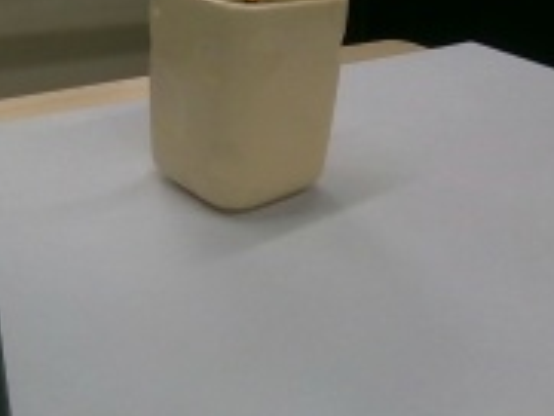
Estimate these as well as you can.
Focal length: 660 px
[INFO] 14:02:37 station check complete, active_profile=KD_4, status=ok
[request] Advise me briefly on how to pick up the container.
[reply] Grip opposite sides gently, keeping it upright.
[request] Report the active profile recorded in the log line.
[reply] The active profile is KD_4.
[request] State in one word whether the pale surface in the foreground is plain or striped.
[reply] Plain
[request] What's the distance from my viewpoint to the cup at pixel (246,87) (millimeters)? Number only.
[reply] 322
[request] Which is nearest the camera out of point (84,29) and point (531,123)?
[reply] point (531,123)
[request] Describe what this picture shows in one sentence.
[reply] A cream-coloured, square-sided container with rounded corners stands on a large pale grey-white surface, with a strip of light wood behind it.
